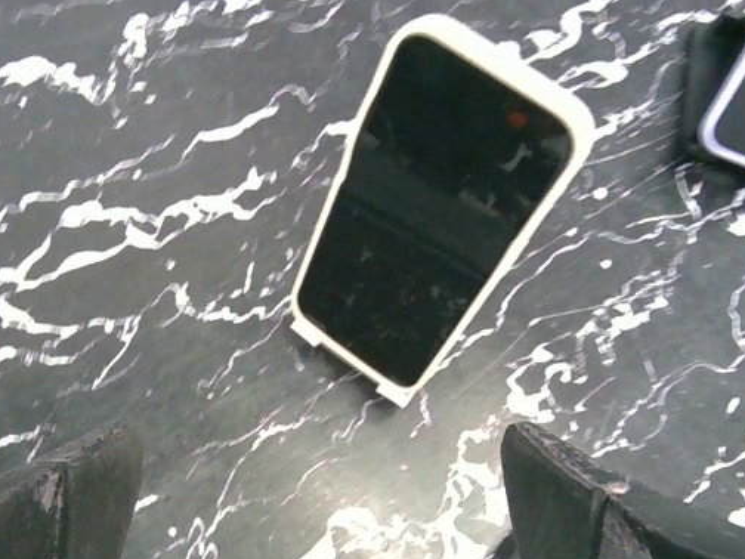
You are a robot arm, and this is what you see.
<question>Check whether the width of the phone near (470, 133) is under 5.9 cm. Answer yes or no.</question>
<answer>no</answer>
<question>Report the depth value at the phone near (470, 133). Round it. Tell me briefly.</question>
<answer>21 cm.</answer>
